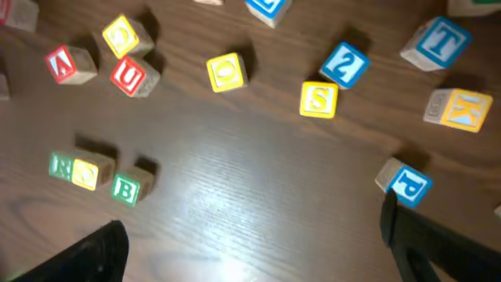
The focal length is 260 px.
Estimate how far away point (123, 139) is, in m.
0.295
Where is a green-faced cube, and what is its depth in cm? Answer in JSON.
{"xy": [61, 160], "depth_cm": 28.0}
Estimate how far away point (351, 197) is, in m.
0.267
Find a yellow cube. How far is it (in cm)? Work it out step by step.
Position in the image: (318, 92)
Opposite edges: (301, 98), (336, 101)
Apparent size = √((336 - 301)² + (101 - 98)²) = 35 px
Physical size ≈ 3.0 cm
Distance = focal length × physical size / apparent size = 260 × 3.0 / 35 = 22.3 cm
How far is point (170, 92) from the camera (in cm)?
27.5
